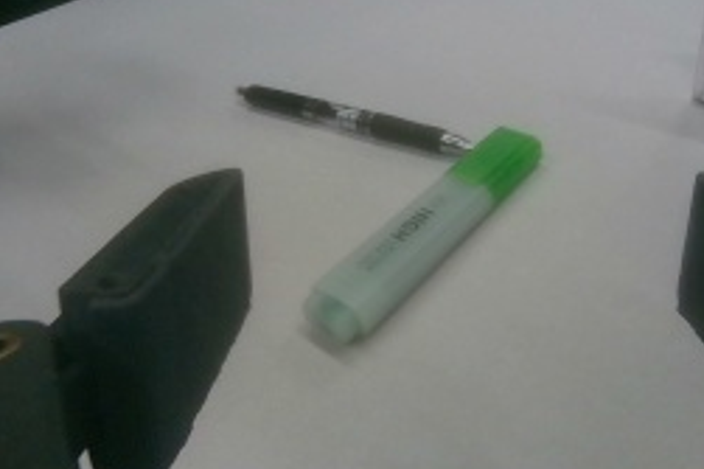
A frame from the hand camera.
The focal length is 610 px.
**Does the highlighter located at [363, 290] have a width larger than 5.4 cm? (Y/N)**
N.

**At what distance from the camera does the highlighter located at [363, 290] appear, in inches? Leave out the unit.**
7.9

